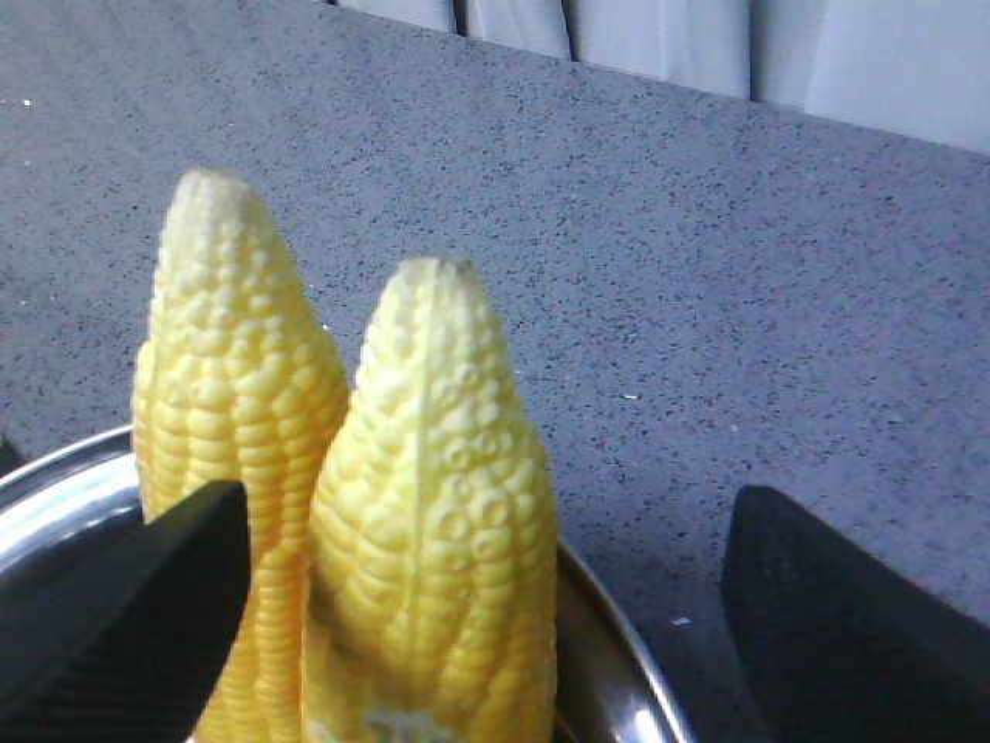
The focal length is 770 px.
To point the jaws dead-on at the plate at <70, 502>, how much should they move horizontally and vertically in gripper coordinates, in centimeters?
Move 11.4 cm left and 4.2 cm down.
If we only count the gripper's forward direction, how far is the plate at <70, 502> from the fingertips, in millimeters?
Approx. 79 mm.
